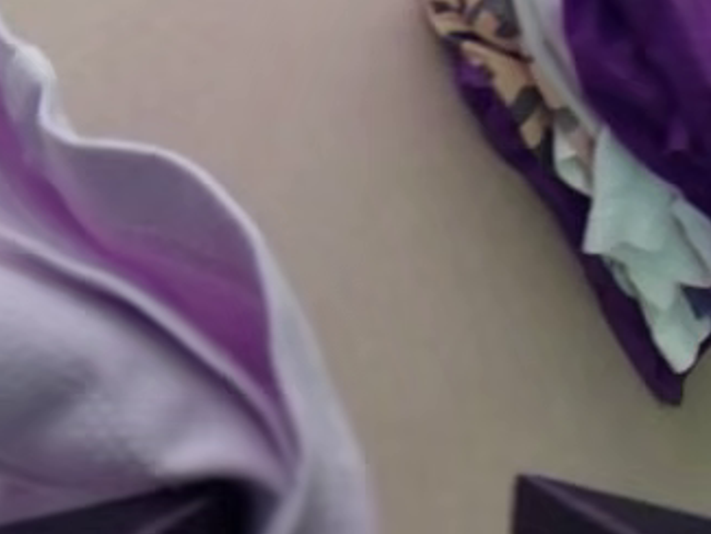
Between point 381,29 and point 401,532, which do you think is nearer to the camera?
point 401,532

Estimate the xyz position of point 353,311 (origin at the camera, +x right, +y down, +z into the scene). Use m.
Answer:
(-0.001, 0.021, 0.347)

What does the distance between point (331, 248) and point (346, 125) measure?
6.7cm

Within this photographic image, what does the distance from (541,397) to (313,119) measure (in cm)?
19.8

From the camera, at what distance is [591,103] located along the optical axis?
0.36m

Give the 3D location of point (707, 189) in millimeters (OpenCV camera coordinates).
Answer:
(189, -43, 375)

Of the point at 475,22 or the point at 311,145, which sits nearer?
the point at 311,145

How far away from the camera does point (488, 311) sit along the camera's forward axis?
404 mm

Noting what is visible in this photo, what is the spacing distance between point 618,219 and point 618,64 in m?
0.10

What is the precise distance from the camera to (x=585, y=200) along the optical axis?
1.432ft

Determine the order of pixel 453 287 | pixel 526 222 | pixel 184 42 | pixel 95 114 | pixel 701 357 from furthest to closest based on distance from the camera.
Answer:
pixel 701 357, pixel 526 222, pixel 453 287, pixel 184 42, pixel 95 114

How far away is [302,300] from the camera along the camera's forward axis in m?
0.33

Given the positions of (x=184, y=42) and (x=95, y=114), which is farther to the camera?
(x=184, y=42)

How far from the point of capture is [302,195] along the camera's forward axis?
0.35m

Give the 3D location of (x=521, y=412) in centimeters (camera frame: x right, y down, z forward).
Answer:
(9.1, 7.9, 40.0)

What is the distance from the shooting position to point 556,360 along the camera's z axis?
429 millimetres

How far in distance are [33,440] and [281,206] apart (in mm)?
243

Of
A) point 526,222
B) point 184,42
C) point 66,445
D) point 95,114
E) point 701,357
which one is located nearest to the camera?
point 66,445

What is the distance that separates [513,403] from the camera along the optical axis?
39.7 cm

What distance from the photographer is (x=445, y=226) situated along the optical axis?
0.40 m

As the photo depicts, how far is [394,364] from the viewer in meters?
0.35

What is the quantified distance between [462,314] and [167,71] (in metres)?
0.19

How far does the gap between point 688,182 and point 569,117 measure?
0.249 ft
